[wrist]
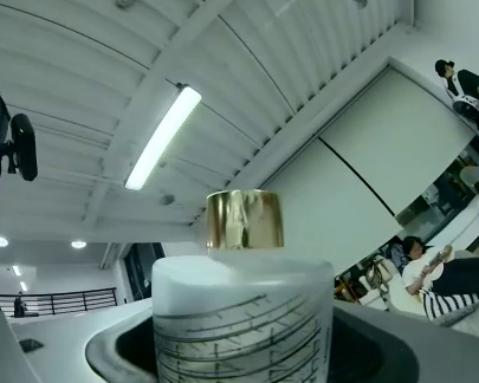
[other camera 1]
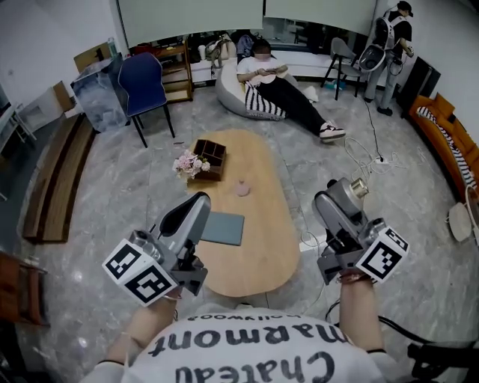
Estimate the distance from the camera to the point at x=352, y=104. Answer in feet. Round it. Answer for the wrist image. Roughly 8 feet
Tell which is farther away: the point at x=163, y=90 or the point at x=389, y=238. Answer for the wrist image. The point at x=389, y=238
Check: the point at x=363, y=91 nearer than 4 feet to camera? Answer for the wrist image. No
